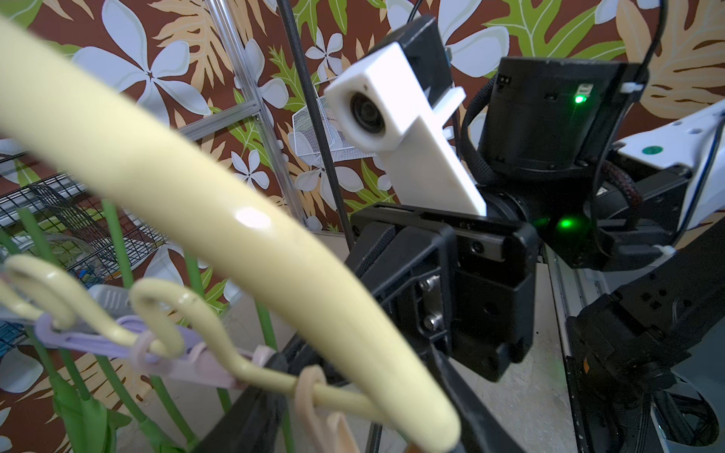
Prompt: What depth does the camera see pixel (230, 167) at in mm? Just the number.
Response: 676

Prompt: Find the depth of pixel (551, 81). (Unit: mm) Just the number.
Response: 132

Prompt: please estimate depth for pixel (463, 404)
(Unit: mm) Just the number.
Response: 68

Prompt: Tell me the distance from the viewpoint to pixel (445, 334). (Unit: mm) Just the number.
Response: 124

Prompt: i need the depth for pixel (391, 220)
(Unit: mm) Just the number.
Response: 139

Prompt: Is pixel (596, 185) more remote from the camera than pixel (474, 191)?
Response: Yes.

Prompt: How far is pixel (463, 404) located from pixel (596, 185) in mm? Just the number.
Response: 157

